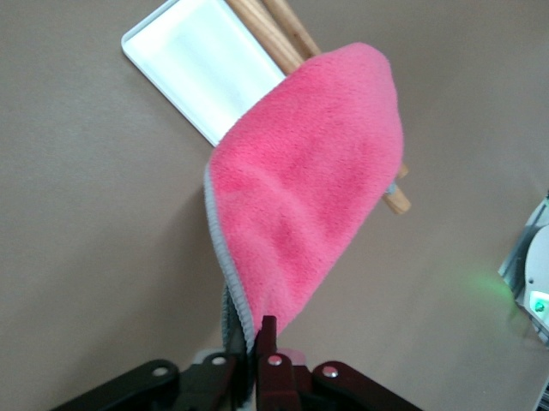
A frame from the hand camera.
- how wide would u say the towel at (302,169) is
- 3.5 in
